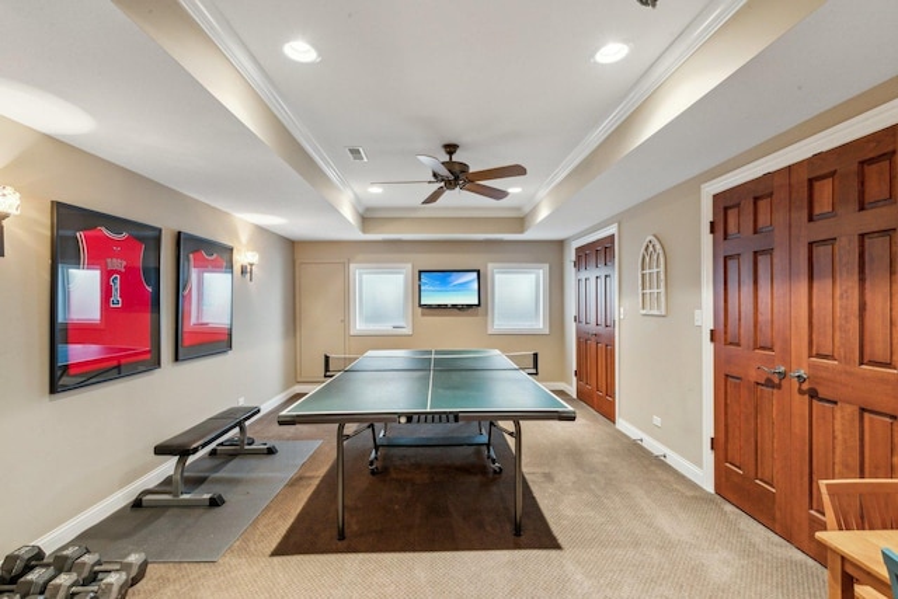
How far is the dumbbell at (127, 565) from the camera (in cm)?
198.8
